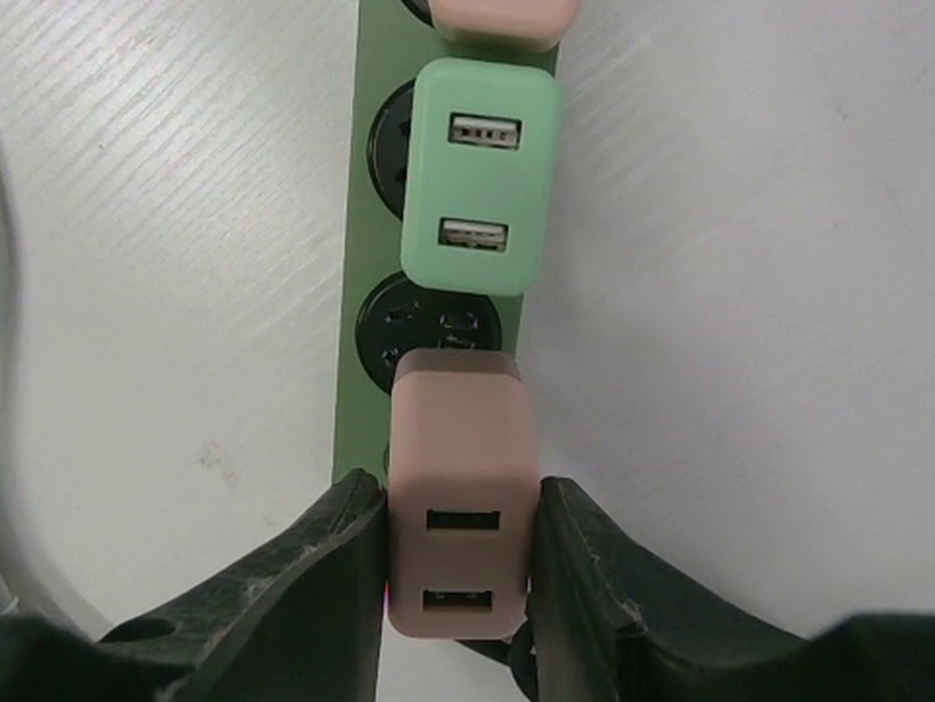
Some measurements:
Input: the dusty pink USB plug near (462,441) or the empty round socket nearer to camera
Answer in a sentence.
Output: The dusty pink USB plug is in front.
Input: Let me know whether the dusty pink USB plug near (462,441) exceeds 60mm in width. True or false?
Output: False.
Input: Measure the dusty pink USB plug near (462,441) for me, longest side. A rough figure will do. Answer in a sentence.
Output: I'd say 54mm.
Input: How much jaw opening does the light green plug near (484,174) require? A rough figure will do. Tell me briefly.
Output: About 25mm across.
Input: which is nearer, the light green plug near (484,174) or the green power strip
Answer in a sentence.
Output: The light green plug is closest.
